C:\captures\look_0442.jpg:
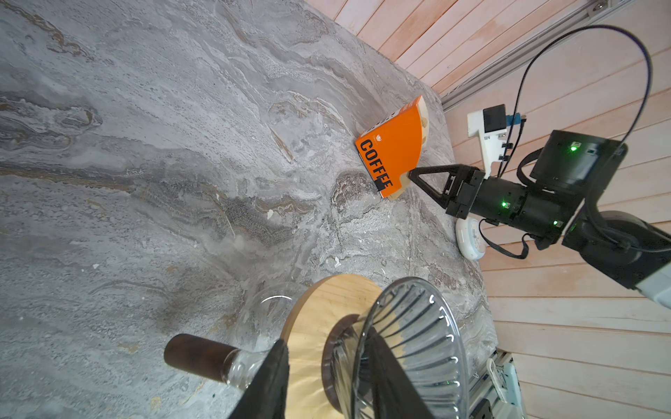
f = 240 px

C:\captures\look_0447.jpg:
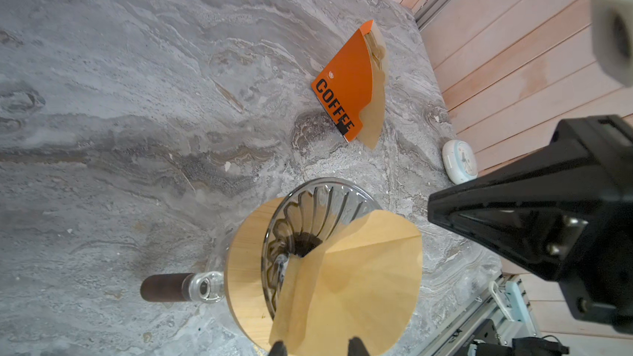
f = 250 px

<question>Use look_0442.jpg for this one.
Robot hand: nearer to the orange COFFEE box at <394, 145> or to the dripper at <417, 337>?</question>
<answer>The dripper</answer>
